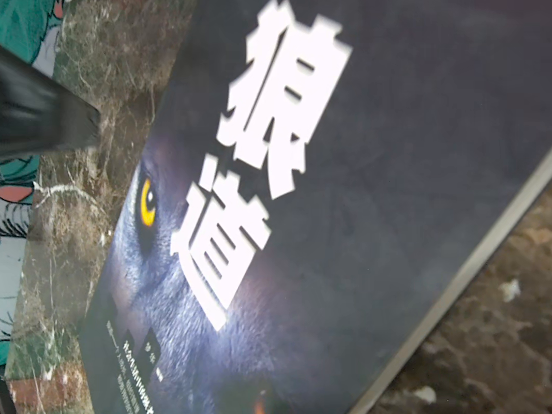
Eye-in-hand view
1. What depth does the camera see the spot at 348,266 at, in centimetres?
8.2 cm
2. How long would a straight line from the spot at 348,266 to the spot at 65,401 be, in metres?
0.261 m
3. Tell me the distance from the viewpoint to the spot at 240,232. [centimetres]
11.4 cm
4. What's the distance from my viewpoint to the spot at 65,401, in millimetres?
246 mm
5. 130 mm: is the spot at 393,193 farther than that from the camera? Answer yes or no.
no
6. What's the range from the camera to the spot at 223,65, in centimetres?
13.3 cm
